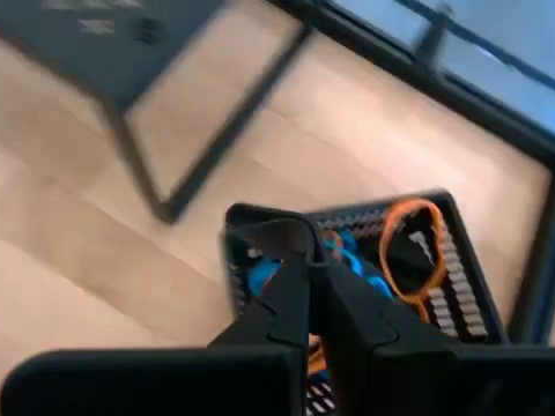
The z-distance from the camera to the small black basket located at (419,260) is 10.1 in.
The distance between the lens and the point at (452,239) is 9.7 in.
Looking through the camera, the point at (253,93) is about 12.2 in away.
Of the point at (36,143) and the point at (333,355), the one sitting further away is the point at (36,143).
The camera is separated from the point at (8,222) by 9.6 in.
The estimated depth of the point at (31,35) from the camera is 4.8 in.
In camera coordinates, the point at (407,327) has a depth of 2.5 in.
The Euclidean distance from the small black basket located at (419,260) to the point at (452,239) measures 1.0 in.
